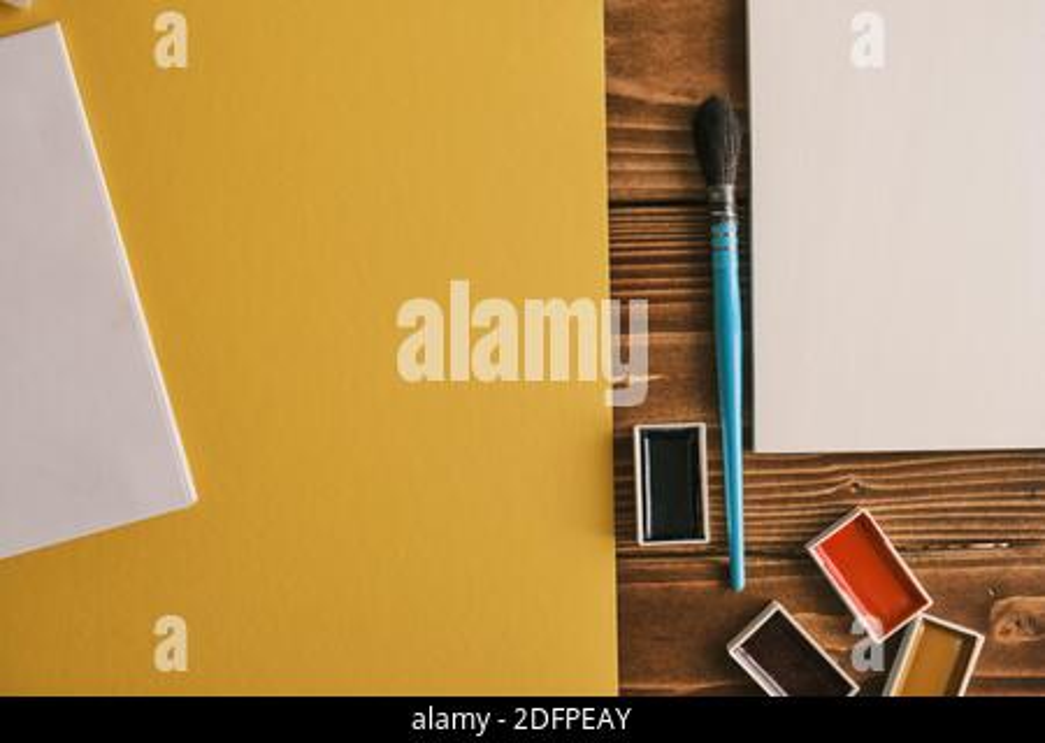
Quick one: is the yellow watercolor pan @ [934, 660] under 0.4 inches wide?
No
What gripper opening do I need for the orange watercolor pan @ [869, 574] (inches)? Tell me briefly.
About 0.7 inches.
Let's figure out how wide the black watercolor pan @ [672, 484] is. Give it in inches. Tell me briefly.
I'd say 0.7 inches.
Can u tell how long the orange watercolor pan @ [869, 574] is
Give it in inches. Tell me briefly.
Maybe 1.2 inches.
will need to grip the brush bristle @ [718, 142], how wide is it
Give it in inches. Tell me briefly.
I'd say 0.5 inches.
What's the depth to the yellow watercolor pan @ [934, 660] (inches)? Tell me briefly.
13.1 inches from the camera.
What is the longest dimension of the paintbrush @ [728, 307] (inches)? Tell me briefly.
I'd put the paintbrush @ [728, 307] at 4.9 inches.
